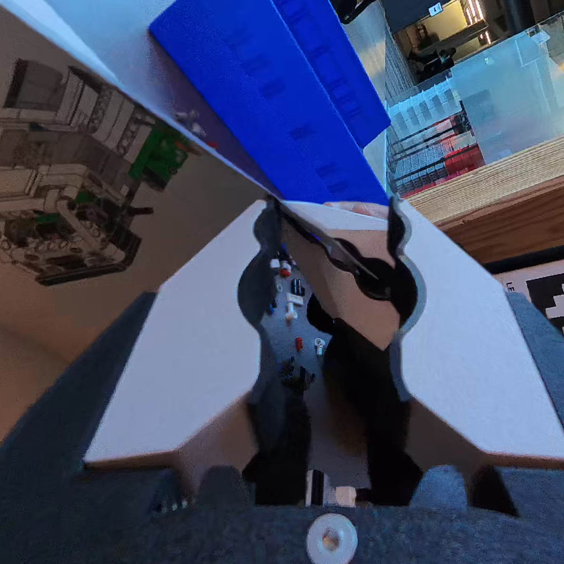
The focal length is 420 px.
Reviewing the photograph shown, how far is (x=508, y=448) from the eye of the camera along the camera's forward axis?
6.2cm

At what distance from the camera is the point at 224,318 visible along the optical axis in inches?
3.56

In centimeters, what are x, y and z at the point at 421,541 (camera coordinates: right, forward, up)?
(1.7, 5.1, -3.0)

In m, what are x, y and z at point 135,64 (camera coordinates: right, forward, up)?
(-0.104, 0.316, 0.162)

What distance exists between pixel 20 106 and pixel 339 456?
14.04 inches

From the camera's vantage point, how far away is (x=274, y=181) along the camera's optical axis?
0.434 metres

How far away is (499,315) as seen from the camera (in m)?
0.084

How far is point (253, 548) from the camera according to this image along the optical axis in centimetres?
5.3

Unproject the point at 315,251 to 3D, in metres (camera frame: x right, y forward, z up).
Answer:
(0.018, 0.201, 0.015)

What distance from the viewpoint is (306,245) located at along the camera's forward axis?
7.79 inches

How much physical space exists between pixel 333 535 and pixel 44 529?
0.037m

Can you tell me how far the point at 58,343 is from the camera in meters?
0.205

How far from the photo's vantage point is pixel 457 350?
0.077m

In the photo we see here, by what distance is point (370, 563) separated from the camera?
5.0 cm
